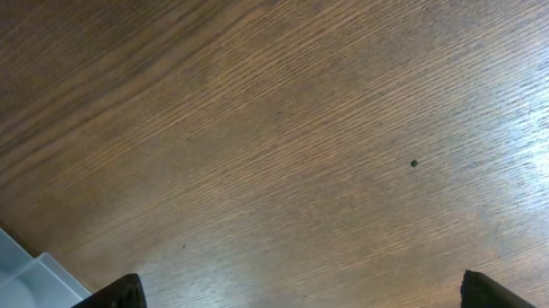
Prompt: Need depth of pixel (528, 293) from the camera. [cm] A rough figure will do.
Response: 25

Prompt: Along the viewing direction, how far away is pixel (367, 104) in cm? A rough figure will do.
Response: 21

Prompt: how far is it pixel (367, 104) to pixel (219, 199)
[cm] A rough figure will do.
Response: 12

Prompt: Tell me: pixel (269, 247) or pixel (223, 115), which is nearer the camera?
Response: pixel (223, 115)

